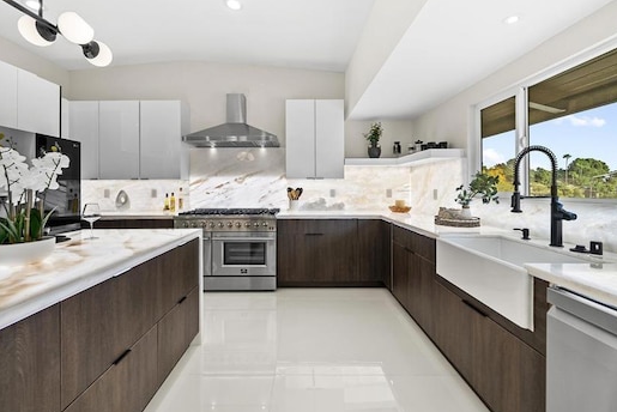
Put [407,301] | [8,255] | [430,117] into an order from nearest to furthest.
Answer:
[8,255] → [407,301] → [430,117]

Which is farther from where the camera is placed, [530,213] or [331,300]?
[331,300]

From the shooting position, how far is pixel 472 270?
1820mm

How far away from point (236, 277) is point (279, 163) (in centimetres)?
159

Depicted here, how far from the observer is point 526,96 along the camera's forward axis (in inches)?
102

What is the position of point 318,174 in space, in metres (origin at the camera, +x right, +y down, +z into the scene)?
(0.12, -0.41, 4.46)

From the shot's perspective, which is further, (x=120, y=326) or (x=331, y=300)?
(x=331, y=300)

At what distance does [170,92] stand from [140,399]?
396 centimetres

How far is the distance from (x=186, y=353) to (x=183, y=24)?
10.4ft

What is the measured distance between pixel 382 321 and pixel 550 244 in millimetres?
1563

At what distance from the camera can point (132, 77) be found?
15.2ft

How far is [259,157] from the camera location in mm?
4661

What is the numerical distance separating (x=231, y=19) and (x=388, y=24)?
69.3 inches

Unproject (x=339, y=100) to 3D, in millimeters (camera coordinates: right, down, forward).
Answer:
(405, -1389, 4548)

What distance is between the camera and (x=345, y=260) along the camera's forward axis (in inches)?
159

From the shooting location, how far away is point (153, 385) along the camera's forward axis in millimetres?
1864

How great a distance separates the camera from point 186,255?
7.68 feet

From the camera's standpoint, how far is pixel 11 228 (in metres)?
1.32

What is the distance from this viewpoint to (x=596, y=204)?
1927mm

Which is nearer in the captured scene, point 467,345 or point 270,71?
point 467,345

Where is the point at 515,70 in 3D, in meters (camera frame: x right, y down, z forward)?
(1.52, -1.00, 2.55)

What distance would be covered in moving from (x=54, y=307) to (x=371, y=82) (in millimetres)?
2814

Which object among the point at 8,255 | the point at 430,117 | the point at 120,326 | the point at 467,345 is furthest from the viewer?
the point at 430,117
